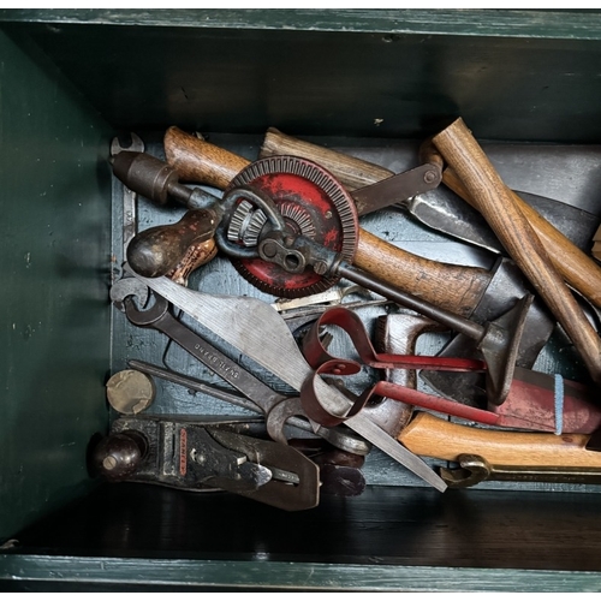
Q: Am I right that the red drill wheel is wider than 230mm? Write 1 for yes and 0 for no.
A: 0
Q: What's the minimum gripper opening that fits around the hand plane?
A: 60mm, roughly.
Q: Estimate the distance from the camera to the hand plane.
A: Maybe 880mm.
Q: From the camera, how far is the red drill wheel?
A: The red drill wheel sits about 888mm away.
